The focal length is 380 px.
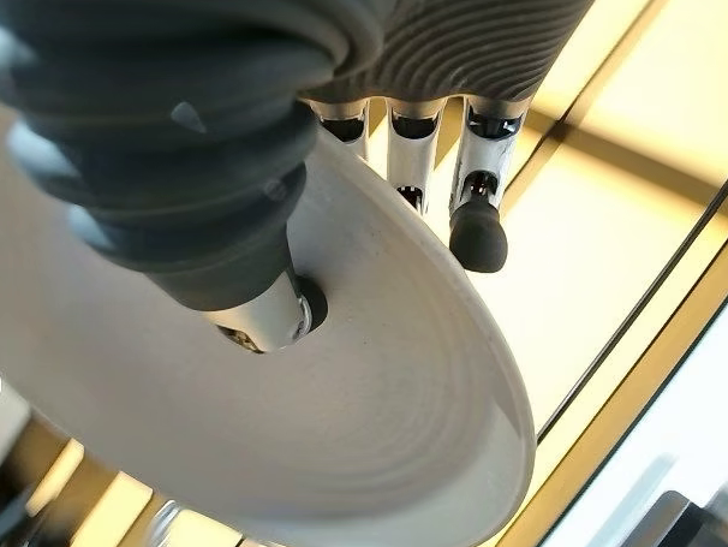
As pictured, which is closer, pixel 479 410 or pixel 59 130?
pixel 59 130

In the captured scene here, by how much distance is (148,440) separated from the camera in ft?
0.647

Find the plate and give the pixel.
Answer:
(348, 449)

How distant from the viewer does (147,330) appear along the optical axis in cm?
19.0

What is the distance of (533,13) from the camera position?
86 mm

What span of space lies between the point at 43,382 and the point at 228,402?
0.290 ft

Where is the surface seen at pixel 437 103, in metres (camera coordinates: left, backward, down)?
(-0.025, -0.135, -0.058)

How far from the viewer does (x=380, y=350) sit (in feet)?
0.476

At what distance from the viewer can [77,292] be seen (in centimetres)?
17.9

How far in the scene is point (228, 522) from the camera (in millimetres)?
206

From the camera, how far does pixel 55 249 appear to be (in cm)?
17.5

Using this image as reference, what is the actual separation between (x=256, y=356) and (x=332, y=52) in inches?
5.46

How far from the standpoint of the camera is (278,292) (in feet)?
0.295

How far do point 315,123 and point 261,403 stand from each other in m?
0.155

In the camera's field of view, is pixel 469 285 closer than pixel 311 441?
Yes

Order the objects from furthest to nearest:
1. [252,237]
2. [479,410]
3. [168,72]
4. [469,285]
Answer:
[479,410], [469,285], [252,237], [168,72]

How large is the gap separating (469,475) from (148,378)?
164 mm

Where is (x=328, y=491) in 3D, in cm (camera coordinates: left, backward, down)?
(1.8, -19.0, 11.3)
